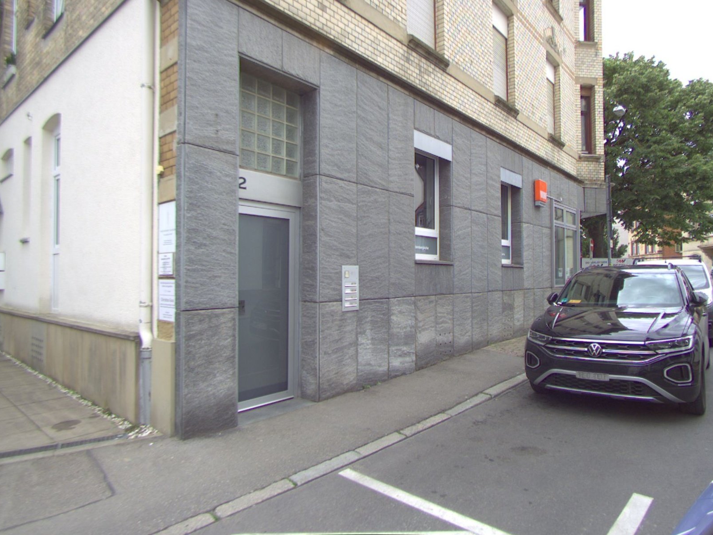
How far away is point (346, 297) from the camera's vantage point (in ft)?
17.7

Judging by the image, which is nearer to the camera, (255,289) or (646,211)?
(255,289)

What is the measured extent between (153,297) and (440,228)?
187 inches

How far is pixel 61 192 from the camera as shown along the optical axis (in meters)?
6.30

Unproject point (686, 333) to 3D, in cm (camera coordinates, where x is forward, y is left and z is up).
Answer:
(431, -329, -63)

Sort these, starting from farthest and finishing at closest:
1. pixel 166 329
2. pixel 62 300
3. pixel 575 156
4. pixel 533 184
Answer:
pixel 575 156 > pixel 533 184 > pixel 62 300 > pixel 166 329

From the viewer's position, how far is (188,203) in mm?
3985

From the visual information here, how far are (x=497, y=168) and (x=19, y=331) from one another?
28.7 feet

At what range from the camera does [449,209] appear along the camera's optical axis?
7385mm

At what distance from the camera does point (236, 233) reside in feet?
15.4

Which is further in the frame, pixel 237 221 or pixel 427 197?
pixel 427 197

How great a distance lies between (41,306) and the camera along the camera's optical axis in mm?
7007

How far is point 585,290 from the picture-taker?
675 centimetres

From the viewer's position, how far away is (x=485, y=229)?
8.18 metres

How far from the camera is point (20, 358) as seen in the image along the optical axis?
7210mm

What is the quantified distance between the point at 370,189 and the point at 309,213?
93 centimetres

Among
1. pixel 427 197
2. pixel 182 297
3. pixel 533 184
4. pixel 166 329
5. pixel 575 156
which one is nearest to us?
pixel 182 297

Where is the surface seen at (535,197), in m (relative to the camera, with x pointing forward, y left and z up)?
(10.04, -4.14, 1.55)

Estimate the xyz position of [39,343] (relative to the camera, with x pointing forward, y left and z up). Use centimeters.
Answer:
(648, 451, -104)

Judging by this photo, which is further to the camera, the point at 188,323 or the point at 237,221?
the point at 237,221

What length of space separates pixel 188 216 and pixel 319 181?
169 cm

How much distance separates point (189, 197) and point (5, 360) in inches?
221

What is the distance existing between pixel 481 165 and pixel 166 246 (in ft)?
19.2
